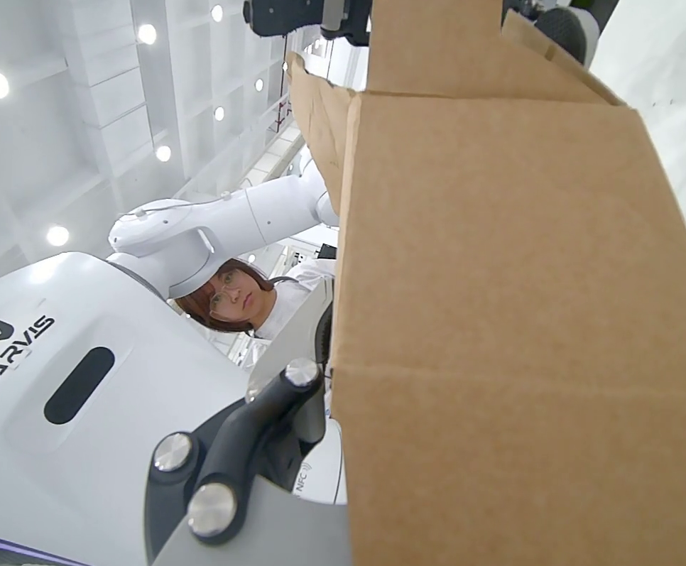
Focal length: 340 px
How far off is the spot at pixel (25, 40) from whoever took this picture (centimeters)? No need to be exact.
312 cm.
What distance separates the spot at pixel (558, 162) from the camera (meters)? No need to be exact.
0.07 m.
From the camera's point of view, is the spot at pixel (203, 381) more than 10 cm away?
Yes.
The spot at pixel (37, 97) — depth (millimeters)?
3349 mm.
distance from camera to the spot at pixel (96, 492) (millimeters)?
269 mm.
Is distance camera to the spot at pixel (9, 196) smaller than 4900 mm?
Yes.
